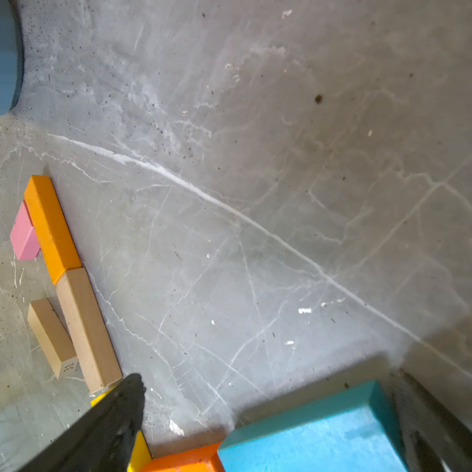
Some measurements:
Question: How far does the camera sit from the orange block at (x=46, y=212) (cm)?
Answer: 22.6 centimetres

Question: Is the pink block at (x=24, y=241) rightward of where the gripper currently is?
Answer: no

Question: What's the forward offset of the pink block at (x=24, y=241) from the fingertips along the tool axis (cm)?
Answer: 16.4 centimetres

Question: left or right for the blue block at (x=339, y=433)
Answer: right

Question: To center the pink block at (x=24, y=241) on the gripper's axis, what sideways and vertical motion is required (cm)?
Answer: left: 23.3 centimetres / down: 3.0 centimetres

